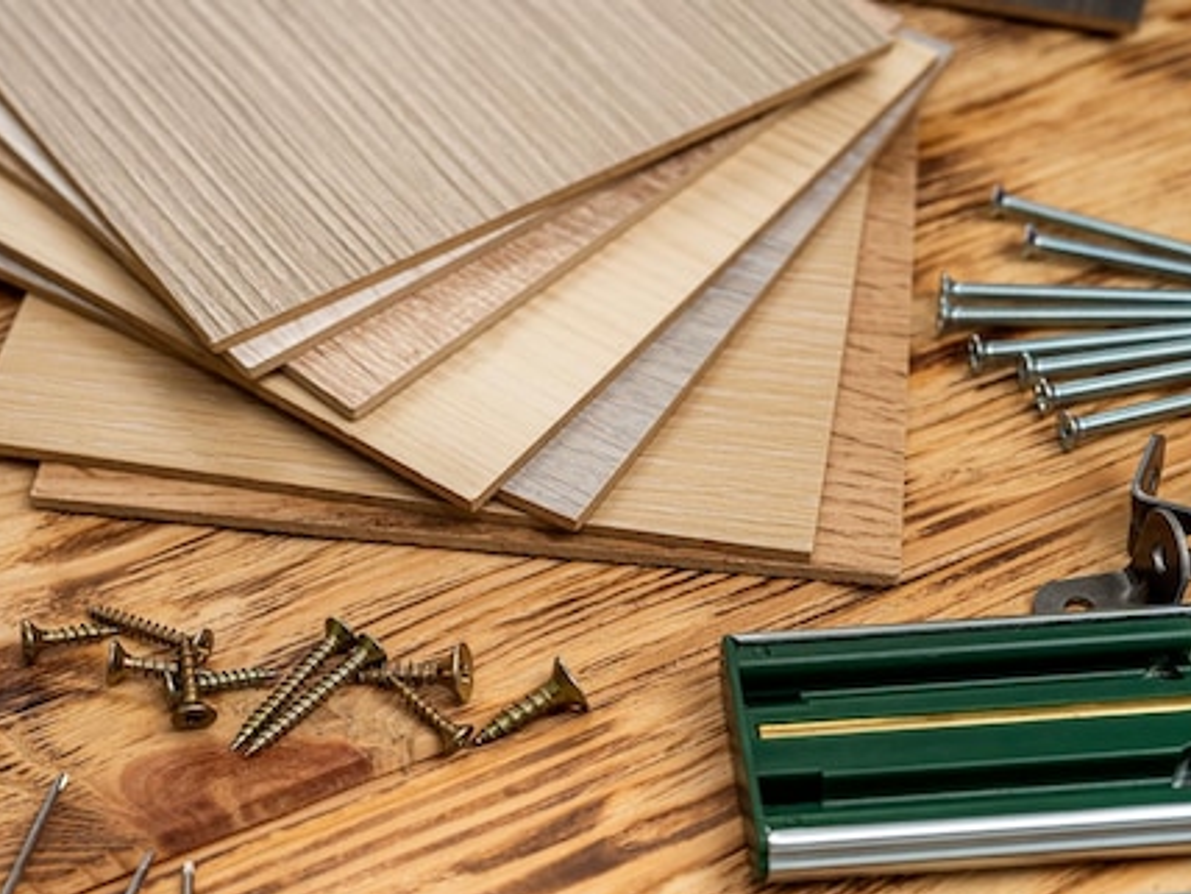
What is the depth value of the gold screw seen at [315, 694]?
A. 27 inches
B. 16 inches
Answer:
B. 16 inches
What's the depth of the spot at pixel [727, 268] in this frame?
A. 95 inches
B. 18 inches
C. 54 inches
D. 31 inches
Answer:
B. 18 inches
Is the spot at pixel [196, 235] in excess of 30 inches from the lens?
A. Yes
B. No
Answer:
B. No
